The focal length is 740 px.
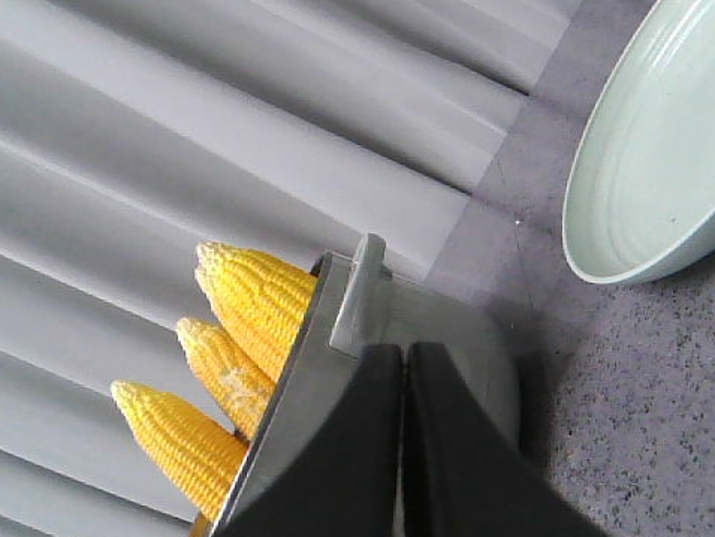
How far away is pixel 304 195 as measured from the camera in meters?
0.81

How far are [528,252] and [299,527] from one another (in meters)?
0.47

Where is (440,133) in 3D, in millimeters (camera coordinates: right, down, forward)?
(88, -143, 772)

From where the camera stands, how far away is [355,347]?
35.9 cm

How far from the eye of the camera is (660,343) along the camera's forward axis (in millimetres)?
296

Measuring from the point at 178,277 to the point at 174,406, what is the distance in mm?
393

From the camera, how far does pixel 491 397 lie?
1.221 ft

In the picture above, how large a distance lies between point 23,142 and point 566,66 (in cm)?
56.4

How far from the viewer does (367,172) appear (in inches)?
30.76

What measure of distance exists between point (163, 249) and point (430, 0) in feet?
1.37

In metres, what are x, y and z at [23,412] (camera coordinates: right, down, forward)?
(-0.415, 0.177, 0.972)

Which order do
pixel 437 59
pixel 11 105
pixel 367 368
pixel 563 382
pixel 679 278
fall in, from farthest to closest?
pixel 11 105 > pixel 437 59 > pixel 563 382 > pixel 679 278 > pixel 367 368

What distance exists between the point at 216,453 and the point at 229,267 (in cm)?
12.3

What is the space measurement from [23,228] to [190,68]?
0.915 ft

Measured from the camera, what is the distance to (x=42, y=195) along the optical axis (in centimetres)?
85.4

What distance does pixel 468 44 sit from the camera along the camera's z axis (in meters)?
0.73

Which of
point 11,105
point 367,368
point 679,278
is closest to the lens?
point 367,368

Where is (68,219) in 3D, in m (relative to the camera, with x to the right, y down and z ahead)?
(-0.328, -0.057, 0.864)

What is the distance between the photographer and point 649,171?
1.167ft

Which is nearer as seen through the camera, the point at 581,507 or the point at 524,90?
the point at 581,507

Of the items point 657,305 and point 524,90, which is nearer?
point 657,305

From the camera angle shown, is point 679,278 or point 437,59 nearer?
point 679,278

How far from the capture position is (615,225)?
1.195 feet
